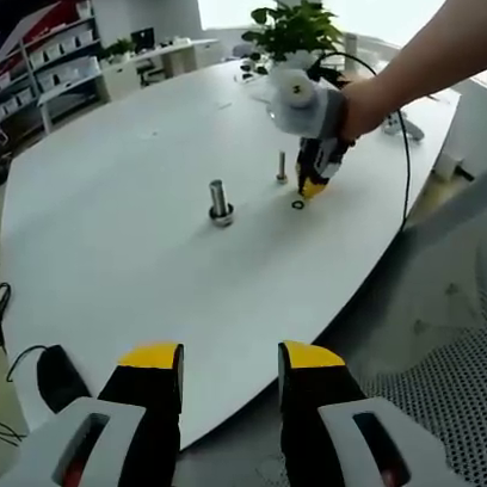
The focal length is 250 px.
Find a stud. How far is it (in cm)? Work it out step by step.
Location: (221, 205)
Edge pixels: (221, 180), (221, 226)
Span in the image = 226 - 180 = 46 px
Actual span ~ 6.6 cm
Depth = focal length * actual span / span in the image = 250 * 6.6 / 46 = 35.9 cm
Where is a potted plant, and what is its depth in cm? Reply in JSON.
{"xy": [294, 29], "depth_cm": 71.6}
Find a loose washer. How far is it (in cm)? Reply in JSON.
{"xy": [299, 205], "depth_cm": 37.9}
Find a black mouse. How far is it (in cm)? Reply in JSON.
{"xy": [56, 375], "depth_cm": 21.9}
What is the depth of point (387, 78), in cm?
20.1
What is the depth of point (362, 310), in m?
0.26
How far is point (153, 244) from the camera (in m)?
0.36
